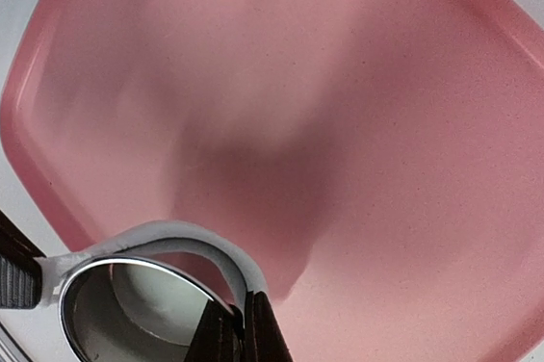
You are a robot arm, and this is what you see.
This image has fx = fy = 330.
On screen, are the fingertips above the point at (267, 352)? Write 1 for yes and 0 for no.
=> 1.
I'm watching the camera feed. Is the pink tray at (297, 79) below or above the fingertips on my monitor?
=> In the frame, the pink tray at (297, 79) is above the fingertips.
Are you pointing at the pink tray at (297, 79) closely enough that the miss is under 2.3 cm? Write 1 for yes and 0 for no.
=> 0
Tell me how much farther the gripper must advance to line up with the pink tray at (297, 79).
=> That'd be 61 mm.
